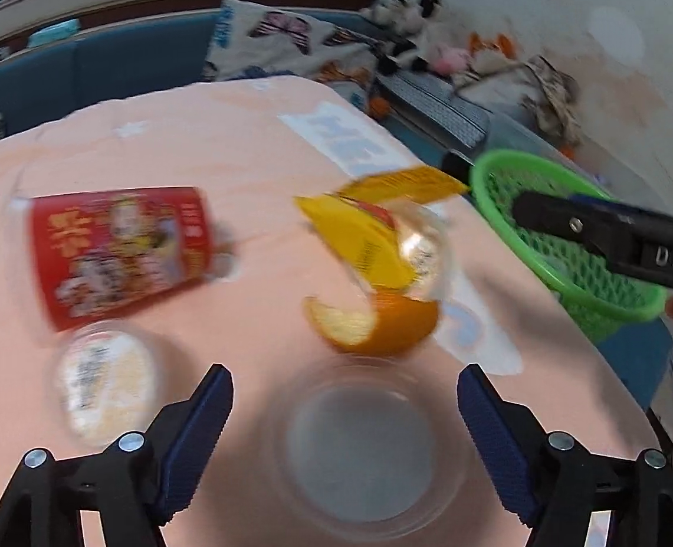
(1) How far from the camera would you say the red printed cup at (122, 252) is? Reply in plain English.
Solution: The distance between the camera and the red printed cup at (122, 252) comes out to 16.0 centimetres.
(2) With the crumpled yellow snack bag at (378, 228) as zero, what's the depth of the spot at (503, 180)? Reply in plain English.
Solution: The difference in camera distance, the spot at (503, 180) minus the crumpled yellow snack bag at (378, 228), is 21.6 centimetres.
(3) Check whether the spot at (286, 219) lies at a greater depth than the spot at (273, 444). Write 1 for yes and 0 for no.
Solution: 1
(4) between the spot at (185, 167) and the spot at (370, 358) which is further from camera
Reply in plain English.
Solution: Depth comparison of the spot at (185, 167) and the spot at (370, 358): the farther is the spot at (185, 167).
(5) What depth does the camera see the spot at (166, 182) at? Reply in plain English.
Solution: In camera coordinates, the spot at (166, 182) has a depth of 29.2 centimetres.
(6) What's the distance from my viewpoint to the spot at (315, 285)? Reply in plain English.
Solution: In camera coordinates, the spot at (315, 285) has a depth of 23.3 centimetres.
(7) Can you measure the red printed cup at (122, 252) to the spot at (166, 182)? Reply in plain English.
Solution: The Euclidean distance from the red printed cup at (122, 252) to the spot at (166, 182) measures 15.7 centimetres.
